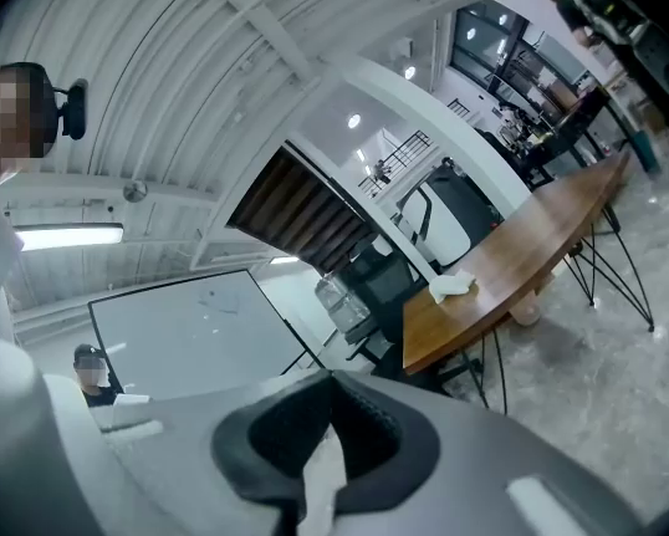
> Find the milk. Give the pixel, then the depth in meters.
not found
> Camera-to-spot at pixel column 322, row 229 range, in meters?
3.12 m
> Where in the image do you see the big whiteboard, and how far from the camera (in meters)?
column 188, row 327, 0.89 m
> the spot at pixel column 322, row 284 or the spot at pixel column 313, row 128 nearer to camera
the spot at pixel column 322, row 284
